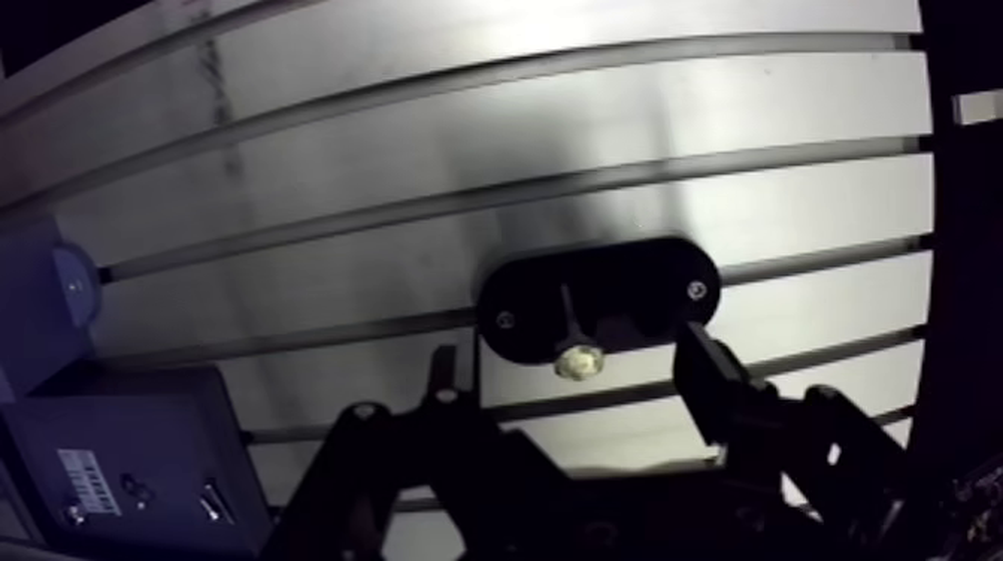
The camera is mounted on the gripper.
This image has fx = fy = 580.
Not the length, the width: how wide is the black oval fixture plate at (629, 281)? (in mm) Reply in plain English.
The estimated width of the black oval fixture plate at (629, 281) is 44 mm.
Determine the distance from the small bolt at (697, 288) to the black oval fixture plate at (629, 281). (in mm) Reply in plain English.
From the small bolt at (697, 288) to the black oval fixture plate at (629, 281) it is 30 mm.
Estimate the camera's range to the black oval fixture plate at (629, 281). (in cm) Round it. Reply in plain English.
The camera is separated from the black oval fixture plate at (629, 281) by 23 cm.
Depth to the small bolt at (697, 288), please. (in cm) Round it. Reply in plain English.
Looking through the camera, the small bolt at (697, 288) is about 23 cm away.
